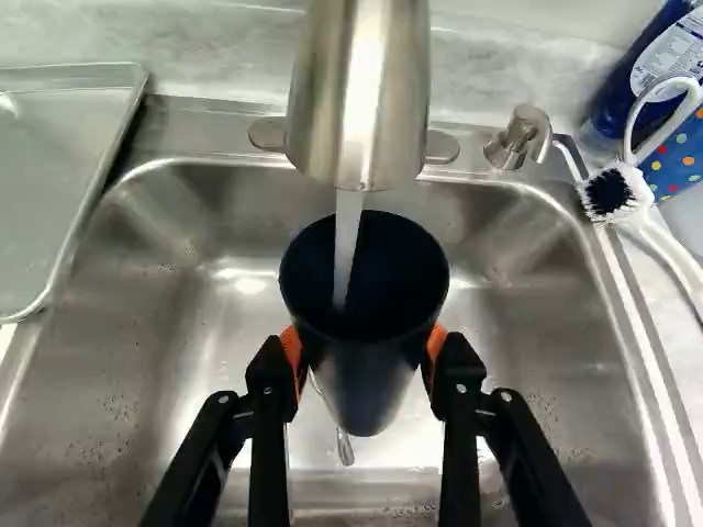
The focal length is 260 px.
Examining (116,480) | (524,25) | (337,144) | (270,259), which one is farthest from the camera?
(270,259)

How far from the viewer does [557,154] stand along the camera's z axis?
0.362 metres

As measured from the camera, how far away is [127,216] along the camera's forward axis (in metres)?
0.283

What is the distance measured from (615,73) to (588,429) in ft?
1.403

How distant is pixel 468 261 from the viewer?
0.449 meters

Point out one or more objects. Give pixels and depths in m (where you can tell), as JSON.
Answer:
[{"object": "sink", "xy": [154, 374], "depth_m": 0.332}, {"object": "white brush", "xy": [618, 193], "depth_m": 0.278}, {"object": "blue bottle", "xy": [633, 99]}, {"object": "dark cup", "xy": [367, 383]}, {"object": "faucet", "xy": [363, 99], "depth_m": 0.078}]

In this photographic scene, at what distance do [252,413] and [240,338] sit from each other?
33.4 centimetres

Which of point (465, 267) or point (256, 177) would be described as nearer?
point (256, 177)

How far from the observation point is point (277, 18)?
0.282 m

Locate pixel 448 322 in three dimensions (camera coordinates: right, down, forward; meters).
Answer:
(0.152, 0.085, 0.459)

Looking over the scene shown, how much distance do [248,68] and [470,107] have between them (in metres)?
0.297

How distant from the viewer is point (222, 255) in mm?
427

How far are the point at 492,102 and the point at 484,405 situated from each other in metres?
0.403

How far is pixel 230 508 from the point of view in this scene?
32.9cm

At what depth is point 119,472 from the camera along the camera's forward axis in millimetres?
270

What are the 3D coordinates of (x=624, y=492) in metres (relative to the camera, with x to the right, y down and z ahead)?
(0.249, 0.208, 0.235)

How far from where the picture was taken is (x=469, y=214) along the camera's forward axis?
369 millimetres

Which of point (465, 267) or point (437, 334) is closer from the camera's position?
point (437, 334)
